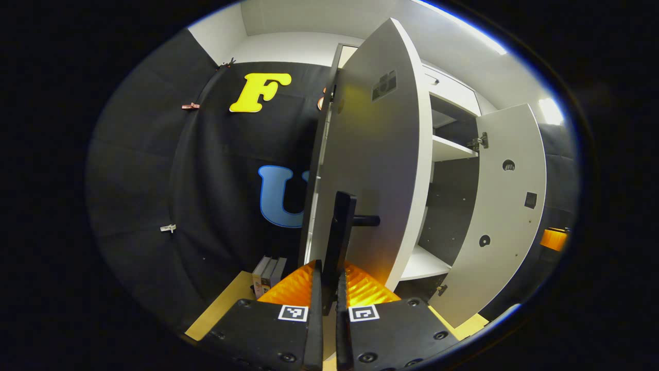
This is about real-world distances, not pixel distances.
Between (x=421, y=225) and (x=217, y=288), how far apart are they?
1184 mm

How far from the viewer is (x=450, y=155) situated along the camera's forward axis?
1.487 ft

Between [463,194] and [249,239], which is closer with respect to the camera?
[463,194]

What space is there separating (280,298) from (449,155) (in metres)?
0.621

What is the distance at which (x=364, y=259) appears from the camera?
0.151 meters

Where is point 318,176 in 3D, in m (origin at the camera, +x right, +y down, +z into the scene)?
(-0.028, -0.026, 0.324)

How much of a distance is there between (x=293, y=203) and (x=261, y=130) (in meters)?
0.407

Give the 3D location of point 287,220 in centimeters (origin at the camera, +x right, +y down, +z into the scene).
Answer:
(-21.3, 16.4, 74.0)

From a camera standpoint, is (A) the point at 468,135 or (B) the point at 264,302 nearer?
(B) the point at 264,302

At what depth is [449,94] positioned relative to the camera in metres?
0.328

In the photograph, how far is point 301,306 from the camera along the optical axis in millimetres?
69

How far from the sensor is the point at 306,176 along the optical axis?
0.737m

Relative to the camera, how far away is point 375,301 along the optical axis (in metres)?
0.074

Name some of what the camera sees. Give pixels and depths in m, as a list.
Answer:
- black booth wall [206,181]: 0.613 m

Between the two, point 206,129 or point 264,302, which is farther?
point 206,129

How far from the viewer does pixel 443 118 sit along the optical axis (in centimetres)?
48.5

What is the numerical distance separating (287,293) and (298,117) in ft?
2.533

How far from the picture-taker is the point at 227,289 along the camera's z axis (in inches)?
18.75
